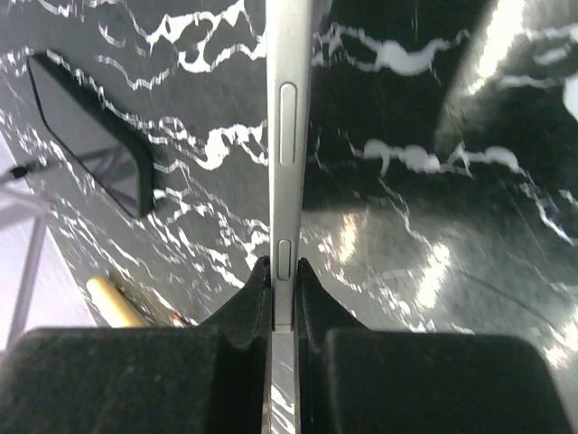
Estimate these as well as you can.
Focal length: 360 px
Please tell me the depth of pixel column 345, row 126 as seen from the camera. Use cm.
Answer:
That's 14 cm.
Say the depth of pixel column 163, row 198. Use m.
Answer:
About 0.26 m from the camera.
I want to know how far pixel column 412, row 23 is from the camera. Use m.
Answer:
I'd estimate 0.11 m.
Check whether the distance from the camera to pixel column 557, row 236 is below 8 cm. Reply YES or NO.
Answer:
NO.
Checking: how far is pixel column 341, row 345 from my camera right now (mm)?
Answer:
That's 40 mm.
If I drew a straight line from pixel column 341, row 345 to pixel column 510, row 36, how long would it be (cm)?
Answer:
I get 10 cm.
